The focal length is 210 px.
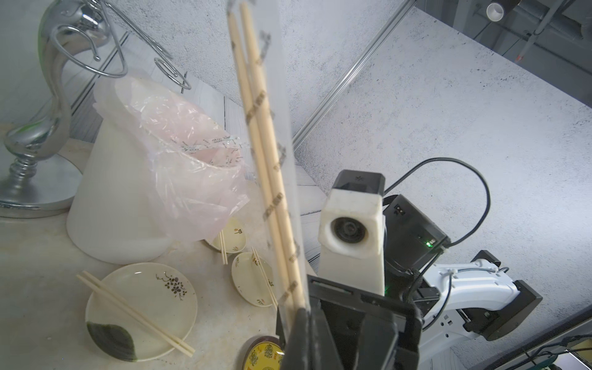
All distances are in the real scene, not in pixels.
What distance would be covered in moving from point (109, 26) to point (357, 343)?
41.2 centimetres

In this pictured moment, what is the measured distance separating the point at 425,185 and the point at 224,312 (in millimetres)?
708

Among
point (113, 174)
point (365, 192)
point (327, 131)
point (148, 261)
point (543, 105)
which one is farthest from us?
point (327, 131)

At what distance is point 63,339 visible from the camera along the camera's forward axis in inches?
9.95

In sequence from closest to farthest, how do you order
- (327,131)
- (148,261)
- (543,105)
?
(148,261) → (543,105) → (327,131)

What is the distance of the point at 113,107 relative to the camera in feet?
0.787

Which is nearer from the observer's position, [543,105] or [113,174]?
[113,174]

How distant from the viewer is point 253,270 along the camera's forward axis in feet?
1.841

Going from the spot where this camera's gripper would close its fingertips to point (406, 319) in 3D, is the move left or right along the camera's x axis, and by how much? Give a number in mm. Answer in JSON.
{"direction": "right", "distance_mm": 67}

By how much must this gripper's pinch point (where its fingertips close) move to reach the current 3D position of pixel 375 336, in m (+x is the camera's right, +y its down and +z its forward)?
(0.041, 0.023, 0.021)

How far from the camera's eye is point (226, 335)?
398mm

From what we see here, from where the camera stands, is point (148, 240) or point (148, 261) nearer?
point (148, 240)

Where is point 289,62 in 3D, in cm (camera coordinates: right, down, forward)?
(-4.3, -39.9, 65.9)

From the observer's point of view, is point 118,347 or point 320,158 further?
point 320,158

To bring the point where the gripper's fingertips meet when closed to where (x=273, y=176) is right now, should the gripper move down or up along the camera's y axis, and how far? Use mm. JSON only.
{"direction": "up", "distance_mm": 56}

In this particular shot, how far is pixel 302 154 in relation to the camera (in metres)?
0.957

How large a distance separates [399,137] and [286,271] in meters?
0.814

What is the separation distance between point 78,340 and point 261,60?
0.398 metres

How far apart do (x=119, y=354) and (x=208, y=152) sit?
29.5cm

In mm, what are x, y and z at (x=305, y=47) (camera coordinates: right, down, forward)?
(8, -441, 652)

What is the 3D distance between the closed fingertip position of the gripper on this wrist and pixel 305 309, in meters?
0.015

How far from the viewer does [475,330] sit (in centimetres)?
39.1

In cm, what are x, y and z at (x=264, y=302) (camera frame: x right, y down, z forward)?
(-9.7, 24.6, 51.4)

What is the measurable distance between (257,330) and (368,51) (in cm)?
95.0

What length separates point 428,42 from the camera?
0.737 metres

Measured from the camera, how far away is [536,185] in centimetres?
59.3

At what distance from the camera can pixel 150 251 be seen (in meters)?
0.365
